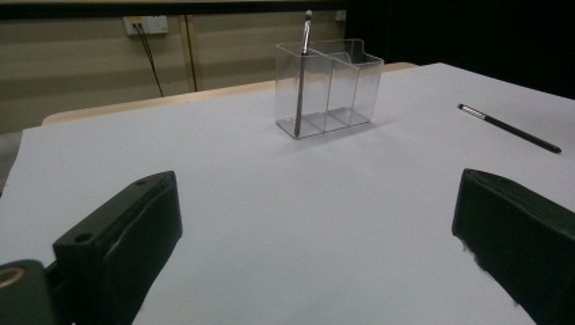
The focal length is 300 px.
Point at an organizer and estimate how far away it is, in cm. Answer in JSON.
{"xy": [326, 79], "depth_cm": 33.5}
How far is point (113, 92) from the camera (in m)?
1.316
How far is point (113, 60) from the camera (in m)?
1.257
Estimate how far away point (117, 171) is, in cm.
29.7
